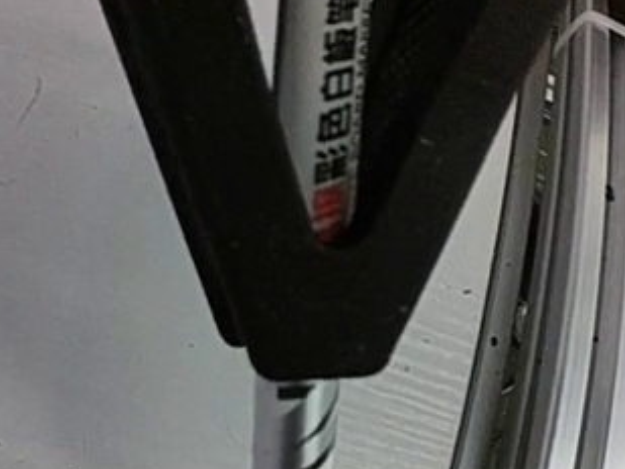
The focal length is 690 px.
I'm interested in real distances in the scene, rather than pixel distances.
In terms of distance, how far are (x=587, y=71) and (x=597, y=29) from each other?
0.093 ft

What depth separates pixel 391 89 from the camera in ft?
0.252

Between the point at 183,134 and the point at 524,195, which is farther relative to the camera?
the point at 524,195

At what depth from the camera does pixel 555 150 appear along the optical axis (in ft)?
0.758

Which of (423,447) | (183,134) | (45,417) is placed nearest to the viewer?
(183,134)

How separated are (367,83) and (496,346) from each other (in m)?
0.134

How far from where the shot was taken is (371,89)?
80 millimetres

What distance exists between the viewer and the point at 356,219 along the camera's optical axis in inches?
2.92

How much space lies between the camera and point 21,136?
0.189 meters

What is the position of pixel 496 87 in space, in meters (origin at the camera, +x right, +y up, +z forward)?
(0.020, 0.016, 0.072)

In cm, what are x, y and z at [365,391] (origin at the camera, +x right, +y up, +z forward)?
(1.4, -4.2, 18.1)

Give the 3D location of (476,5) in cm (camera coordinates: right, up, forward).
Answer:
(1.7, 2.5, 7.0)

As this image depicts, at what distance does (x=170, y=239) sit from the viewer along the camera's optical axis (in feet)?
0.610

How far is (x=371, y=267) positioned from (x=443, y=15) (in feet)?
0.096

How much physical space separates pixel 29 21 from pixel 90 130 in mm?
51

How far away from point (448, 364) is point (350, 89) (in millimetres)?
132

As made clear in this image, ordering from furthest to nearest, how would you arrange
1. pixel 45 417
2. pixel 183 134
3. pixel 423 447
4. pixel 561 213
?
pixel 561 213 > pixel 423 447 > pixel 45 417 > pixel 183 134

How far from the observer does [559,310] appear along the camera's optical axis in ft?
0.649

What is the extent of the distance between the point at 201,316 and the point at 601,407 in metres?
0.116

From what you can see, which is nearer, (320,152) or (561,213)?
(320,152)

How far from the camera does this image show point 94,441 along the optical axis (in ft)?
0.516

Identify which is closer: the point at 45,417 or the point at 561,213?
the point at 45,417

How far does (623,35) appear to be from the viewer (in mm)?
263
